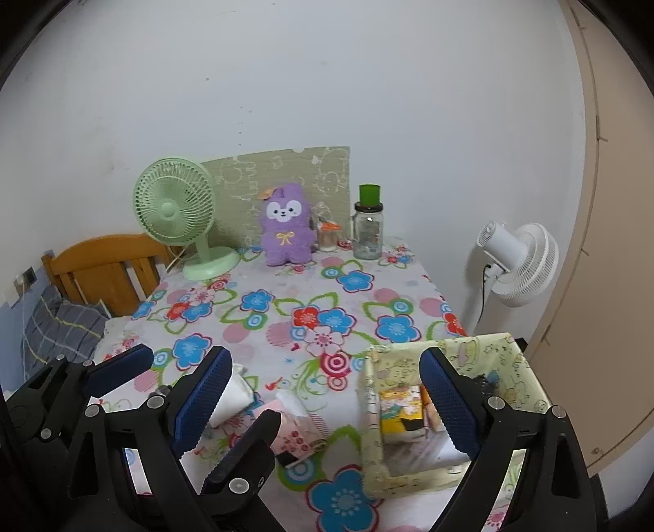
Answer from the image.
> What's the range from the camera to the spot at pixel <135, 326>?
441 millimetres.
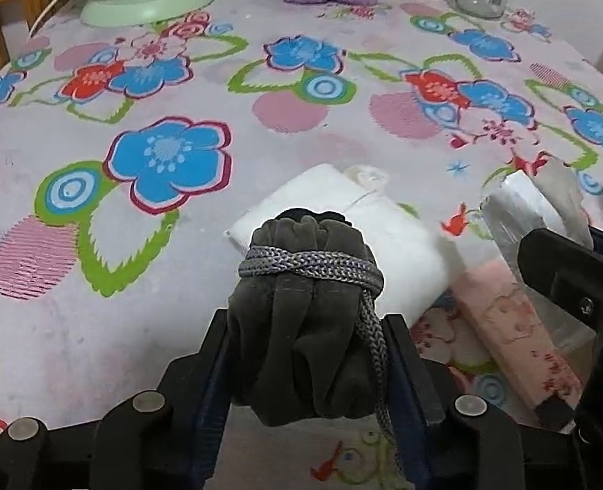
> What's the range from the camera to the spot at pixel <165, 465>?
68 millimetres.
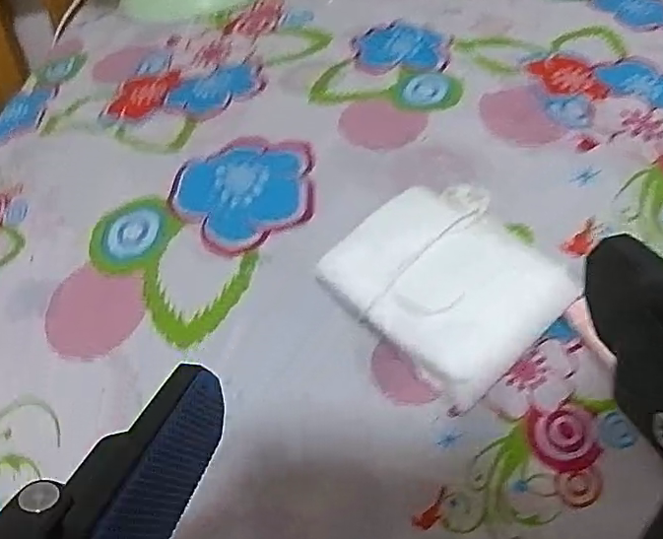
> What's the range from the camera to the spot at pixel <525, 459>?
204 millimetres.
